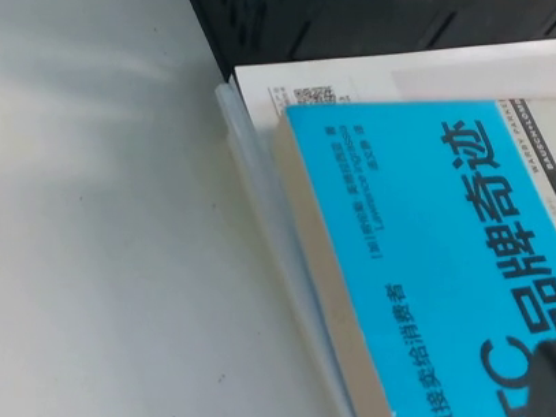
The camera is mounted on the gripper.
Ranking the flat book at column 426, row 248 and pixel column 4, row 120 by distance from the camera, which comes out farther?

Pixel column 4, row 120, I'd say.

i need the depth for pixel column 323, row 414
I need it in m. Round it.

Roughly 0.35 m.

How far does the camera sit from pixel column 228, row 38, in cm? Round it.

43 cm or so.

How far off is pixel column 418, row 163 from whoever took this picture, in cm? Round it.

Its depth is about 35 cm.

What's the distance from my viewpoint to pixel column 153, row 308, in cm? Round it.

The depth is 35 cm.

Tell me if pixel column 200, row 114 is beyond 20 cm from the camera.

Yes.

